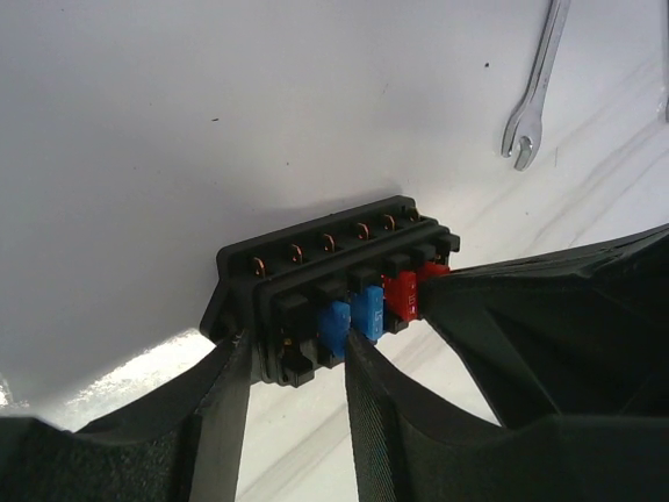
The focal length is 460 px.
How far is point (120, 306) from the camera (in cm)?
13.8
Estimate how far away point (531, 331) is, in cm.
12.9
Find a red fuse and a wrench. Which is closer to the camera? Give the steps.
Red fuse: at (398, 289), depth ~ 16.7 cm
Wrench: at (523, 130), depth ~ 24.4 cm
Comparison: 16.7 < 24.4
Answer: red fuse
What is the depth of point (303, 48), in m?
0.152
